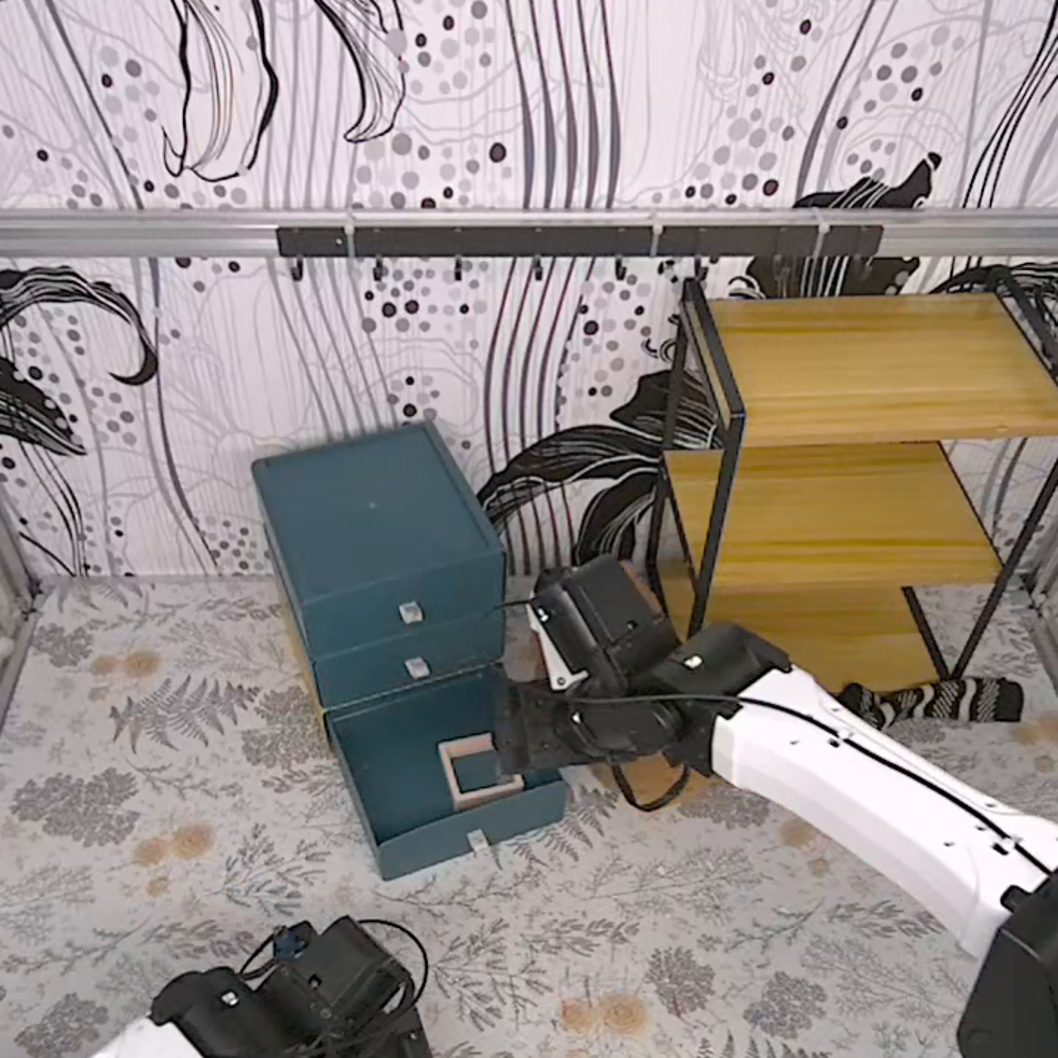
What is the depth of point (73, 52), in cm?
84.0
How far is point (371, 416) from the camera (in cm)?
111.4
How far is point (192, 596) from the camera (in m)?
1.237
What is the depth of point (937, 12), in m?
0.828
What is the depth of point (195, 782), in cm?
107.0
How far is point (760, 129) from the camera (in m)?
0.896
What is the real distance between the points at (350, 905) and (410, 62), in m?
0.707
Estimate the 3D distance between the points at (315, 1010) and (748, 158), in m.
0.766
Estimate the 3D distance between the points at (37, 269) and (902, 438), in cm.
87.2
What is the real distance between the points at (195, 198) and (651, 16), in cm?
40.1
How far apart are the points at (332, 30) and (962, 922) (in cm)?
77.3
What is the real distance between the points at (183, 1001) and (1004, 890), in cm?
41.8
